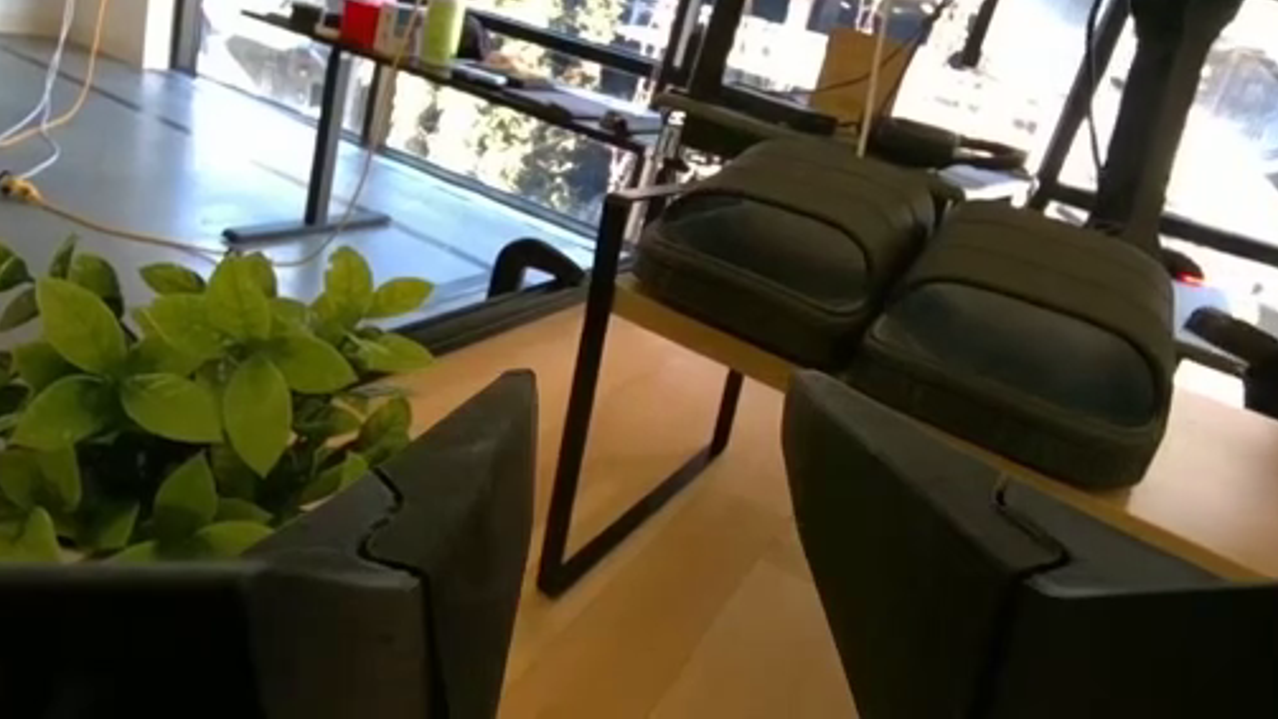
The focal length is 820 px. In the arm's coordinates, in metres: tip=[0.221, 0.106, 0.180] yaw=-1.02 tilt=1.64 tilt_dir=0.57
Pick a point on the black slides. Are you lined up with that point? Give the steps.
Black slides: pixel (915, 285)
Where the gripper would land if lowered straight down: below the image
Error right in the image ~ 0.105 m
Error up in the image ~ 0.165 m
Image right, in the arm's axes = (cos(yaw), sin(yaw)) = (cos(-1.02), sin(-1.02)) = (0.523, -0.852)
Image up, in the arm's axes = (-sin(yaw), cos(yaw)) = (0.852, 0.523)
Move = error right * image right + error up * image up = 0.105 * (0.523, -0.852) + 0.165 * (0.852, 0.523) = (0.195, -0.003) m
Goal = tip + move = (0.221, 0.106) + (0.195, -0.003) = (0.416, 0.103) m
Length of the move = sqrt(0.195**2 + (-0.003)**2) = 0.195 m
Lined up (within 0.02 m)? 0.195 >= 0.02, so no
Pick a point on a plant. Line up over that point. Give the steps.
Plant: pixel (148, 389)
Where the gripper would land if lowered straight down: below the image
Error right in the image ~ -0.101 m
Error up in the image ~ 0.076 m
Image right, in the arm's axes = (cos(yaw), sin(yaw)) = (cos(-1.02), sin(-1.02)) = (0.523, -0.852)
Image up, in the arm's axes = (-sin(yaw), cos(yaw)) = (0.852, 0.523)
Move = error right * image right + error up * image up = -0.101 * (0.523, -0.852) + 0.076 * (0.852, 0.523) = (0.012, 0.126) m
Goal = tip + move = (0.221, 0.106) + (0.012, 0.126) = (0.233, 0.232) m
Length of the move = sqrt(0.012**2 + 0.126**2) = 0.127 m
Already lined up (within 0.02 m)? 0.127 >= 0.02, so no
